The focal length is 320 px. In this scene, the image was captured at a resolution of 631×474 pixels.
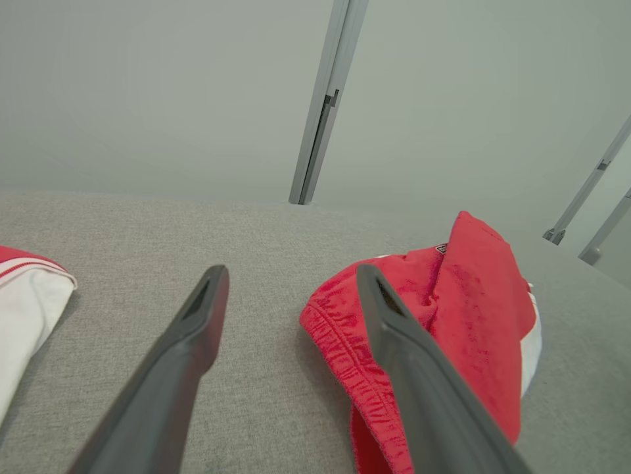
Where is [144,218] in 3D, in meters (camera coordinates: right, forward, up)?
(-0.180, 0.330, 0.019)

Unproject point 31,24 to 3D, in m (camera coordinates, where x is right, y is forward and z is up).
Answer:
(-0.423, 0.450, 0.319)

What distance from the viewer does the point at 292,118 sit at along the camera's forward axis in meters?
0.68

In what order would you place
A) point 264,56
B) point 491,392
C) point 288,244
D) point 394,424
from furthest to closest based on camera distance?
point 264,56, point 288,244, point 491,392, point 394,424

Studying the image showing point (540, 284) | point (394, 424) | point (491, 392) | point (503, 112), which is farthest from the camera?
point (503, 112)

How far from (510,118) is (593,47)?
27.6cm

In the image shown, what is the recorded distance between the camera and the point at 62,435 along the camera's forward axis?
0.14 metres

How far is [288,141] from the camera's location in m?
0.70

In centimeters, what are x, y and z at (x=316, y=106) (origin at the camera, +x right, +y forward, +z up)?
(0.0, 68.7, 27.2)

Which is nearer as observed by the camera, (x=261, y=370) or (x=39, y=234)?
(x=261, y=370)

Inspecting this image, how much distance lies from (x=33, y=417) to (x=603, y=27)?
127.5cm

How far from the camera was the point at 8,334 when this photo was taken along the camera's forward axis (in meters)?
0.16

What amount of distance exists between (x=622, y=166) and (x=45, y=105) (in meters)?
1.54

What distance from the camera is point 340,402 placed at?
0.20 m

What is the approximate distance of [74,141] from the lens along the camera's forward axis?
549 millimetres

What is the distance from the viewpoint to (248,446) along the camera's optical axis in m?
0.16

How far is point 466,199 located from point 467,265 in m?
0.80

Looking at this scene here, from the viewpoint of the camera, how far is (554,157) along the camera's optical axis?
1.03m

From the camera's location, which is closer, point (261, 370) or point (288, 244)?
point (261, 370)

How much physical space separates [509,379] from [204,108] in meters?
0.62

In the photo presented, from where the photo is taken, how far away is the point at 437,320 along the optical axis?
0.23m

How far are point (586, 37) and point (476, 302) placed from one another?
0.99m

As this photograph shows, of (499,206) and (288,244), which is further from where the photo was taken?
(499,206)
